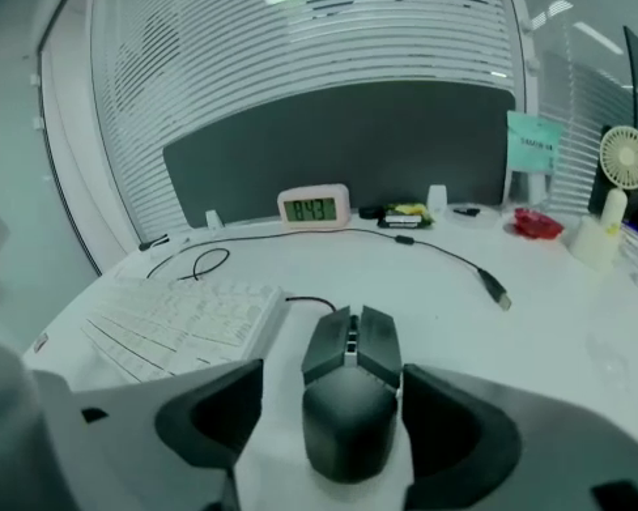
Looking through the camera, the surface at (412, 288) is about 19.9 cm away.
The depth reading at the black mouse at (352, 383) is 8.7 cm.
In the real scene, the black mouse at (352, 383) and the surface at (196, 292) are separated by 19.1 cm, point to point.
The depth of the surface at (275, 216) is 46.0 cm.
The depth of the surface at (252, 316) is 15.9 cm.
